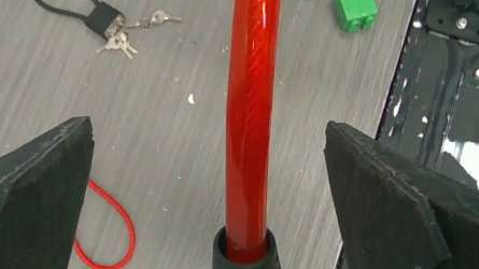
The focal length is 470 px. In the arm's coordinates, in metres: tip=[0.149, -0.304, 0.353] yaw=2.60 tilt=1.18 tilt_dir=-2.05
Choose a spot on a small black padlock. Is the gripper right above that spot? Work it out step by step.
Small black padlock: at (106, 19)
Going straight down, the gripper lands at: (256, 184)
Gap right in the picture ≈ -0.161 m
Gap up in the picture ≈ 0.177 m
Picture right, in the arm's axes = (cos(yaw), sin(yaw)) = (cos(2.60), sin(2.60)) = (-0.857, 0.516)
Picture up, in the arm's axes = (-sin(yaw), cos(yaw)) = (-0.516, -0.857)
Move = gap right * picture right + gap up * picture up = -0.161 * (-0.857, 0.516) + 0.177 * (-0.516, -0.857) = (0.047, -0.235) m
Target = tip + move = (0.149, -0.304) + (0.047, -0.235) = (0.196, -0.539) m
Length of the move = sqrt(0.047^2 + (-0.235)^2) = 0.240 m
Lined up (within 0.02 m)? 0.240 >= 0.02, so no
